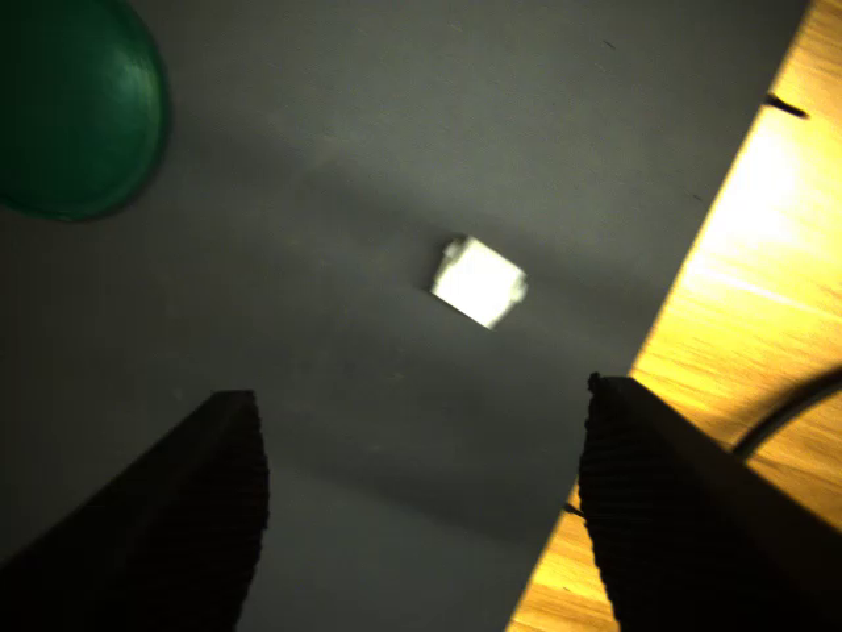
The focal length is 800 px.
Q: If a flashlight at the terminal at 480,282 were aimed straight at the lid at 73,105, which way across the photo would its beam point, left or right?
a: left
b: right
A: a
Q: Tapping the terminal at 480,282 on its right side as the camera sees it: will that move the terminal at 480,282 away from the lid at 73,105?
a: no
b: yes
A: a
